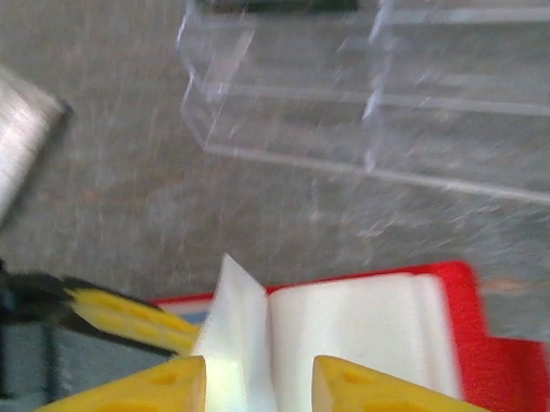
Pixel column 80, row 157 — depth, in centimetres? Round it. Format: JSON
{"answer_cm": 28}
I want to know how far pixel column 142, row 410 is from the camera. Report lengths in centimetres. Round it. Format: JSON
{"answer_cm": 7}
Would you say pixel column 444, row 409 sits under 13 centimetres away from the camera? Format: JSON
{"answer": true}
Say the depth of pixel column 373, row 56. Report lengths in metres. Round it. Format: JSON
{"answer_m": 0.23}
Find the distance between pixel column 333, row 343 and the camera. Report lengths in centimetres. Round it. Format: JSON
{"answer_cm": 17}
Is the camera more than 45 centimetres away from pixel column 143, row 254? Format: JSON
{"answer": false}
